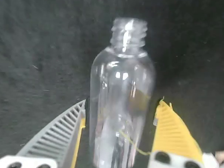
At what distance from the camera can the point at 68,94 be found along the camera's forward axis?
14.4cm

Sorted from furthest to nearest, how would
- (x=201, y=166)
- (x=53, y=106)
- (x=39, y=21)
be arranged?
1. (x=53, y=106)
2. (x=39, y=21)
3. (x=201, y=166)

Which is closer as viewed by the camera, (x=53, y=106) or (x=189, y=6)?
(x=189, y=6)

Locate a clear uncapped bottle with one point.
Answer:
(121, 76)

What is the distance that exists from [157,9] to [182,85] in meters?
0.067

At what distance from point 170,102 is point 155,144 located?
0.234 feet

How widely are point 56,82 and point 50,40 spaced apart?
0.035 m

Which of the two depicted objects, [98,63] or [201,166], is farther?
[98,63]

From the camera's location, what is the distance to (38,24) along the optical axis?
11.6 centimetres

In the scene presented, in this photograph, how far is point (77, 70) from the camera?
0.438ft

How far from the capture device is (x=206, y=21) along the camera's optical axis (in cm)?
12.3

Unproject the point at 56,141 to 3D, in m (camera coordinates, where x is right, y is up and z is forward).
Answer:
(-0.030, -0.031, 0.090)

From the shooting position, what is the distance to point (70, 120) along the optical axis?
0.106 metres

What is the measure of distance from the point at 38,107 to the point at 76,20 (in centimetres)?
8.3

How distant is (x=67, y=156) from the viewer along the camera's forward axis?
3.33 inches

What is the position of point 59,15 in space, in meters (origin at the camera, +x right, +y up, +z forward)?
(-0.036, 0.047, 0.113)

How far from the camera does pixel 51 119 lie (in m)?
0.155

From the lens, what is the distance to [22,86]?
5.40 inches
